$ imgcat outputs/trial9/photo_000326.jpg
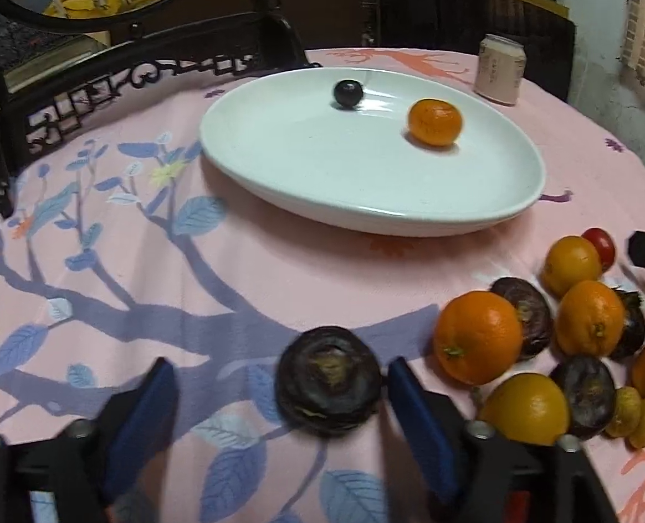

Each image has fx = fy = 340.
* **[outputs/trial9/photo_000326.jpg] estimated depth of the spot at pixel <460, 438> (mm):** 74
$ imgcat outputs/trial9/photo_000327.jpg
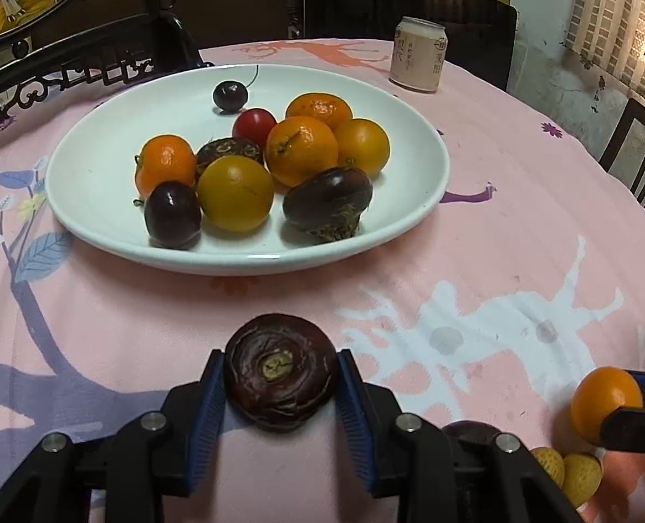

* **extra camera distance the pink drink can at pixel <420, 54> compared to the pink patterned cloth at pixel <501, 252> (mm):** 146
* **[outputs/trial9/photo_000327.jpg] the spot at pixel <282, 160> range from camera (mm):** 167
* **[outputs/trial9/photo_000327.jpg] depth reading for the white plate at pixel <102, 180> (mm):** 179
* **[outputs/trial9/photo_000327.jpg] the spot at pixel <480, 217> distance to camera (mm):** 209
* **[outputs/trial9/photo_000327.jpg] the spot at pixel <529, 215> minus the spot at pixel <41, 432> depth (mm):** 135
